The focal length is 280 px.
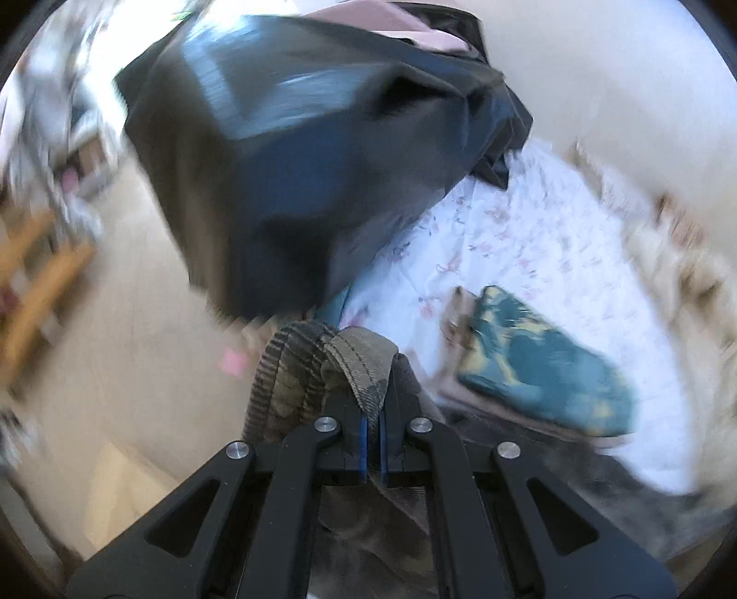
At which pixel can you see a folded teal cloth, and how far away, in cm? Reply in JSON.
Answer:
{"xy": [553, 368], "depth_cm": 25.8}

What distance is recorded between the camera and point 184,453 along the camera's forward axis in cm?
53.8

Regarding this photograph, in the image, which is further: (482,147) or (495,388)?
(482,147)

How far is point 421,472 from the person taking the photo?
0.201 feet

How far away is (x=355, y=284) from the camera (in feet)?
1.04

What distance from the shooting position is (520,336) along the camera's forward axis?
0.937 ft

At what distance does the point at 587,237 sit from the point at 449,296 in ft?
1.82

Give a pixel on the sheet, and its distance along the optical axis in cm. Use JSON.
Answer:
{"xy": [529, 239], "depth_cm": 49.6}

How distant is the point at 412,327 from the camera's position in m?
0.32

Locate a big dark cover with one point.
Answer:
(300, 161)

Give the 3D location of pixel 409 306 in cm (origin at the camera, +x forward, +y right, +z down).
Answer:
(32.8, 4.5, 1.0)

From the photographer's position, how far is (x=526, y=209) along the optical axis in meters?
0.57

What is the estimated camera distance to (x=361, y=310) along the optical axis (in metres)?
0.31

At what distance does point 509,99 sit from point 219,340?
995 millimetres

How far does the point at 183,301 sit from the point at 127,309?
24.7 cm

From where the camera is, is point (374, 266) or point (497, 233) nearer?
point (374, 266)

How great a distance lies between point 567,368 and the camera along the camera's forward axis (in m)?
0.26

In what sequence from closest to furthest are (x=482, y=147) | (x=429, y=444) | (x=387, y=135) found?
1. (x=429, y=444)
2. (x=387, y=135)
3. (x=482, y=147)

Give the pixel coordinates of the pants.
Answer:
(294, 382)

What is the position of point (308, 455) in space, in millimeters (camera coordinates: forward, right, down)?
(61, -15, 39)

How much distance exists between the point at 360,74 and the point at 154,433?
881 millimetres
